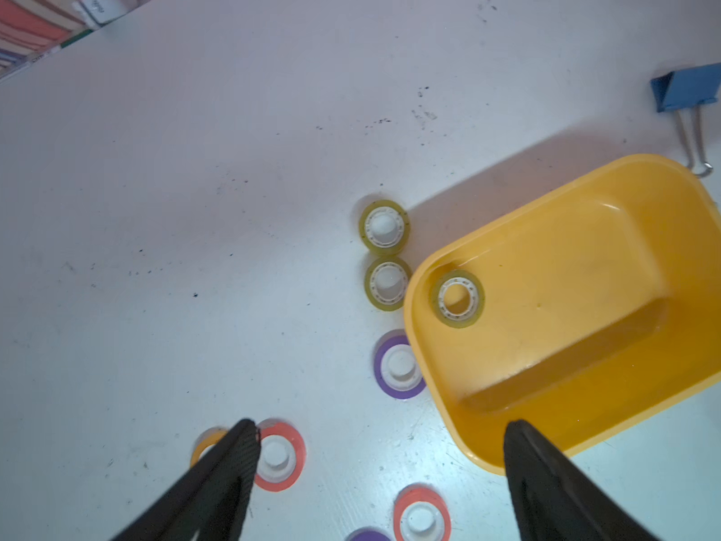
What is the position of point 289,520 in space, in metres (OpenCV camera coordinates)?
(-0.065, 0.217, 0.287)

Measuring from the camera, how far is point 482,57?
294mm

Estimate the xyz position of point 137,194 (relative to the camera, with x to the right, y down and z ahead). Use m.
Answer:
(-0.226, -0.073, 0.322)

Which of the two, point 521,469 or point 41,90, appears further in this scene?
point 41,90

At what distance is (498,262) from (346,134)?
0.621 ft

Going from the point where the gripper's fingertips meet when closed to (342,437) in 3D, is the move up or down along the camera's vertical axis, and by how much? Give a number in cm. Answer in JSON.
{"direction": "down", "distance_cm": 9.7}

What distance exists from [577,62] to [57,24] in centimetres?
55.3

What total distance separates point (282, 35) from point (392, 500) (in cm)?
44.3

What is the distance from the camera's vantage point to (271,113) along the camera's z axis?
0.313 meters

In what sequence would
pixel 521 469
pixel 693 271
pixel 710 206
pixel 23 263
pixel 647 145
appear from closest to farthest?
1. pixel 521 469
2. pixel 710 206
3. pixel 693 271
4. pixel 647 145
5. pixel 23 263

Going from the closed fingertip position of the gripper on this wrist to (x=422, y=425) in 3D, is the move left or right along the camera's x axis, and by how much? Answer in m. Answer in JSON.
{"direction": "right", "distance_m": 0.052}

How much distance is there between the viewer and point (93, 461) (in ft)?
1.014

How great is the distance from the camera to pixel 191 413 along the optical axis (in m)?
0.302

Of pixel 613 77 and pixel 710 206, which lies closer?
pixel 710 206

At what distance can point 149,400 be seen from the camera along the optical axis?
0.307 m

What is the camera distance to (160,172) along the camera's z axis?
0.321 meters

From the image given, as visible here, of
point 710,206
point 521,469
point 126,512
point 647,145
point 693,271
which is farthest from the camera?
point 126,512

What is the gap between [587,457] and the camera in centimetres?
26.3

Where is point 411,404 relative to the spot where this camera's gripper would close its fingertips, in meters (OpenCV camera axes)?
(0.042, 0.068, 0.186)

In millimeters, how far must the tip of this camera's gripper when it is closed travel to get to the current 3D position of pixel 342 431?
213

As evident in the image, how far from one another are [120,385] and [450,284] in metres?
0.332

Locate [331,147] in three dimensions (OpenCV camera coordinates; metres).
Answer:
(-0.028, -0.115, 0.304)

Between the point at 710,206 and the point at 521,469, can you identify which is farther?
the point at 710,206

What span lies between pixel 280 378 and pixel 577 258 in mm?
301

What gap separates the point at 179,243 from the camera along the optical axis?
314mm

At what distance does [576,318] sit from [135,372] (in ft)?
1.393

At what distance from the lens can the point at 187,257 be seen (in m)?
0.312
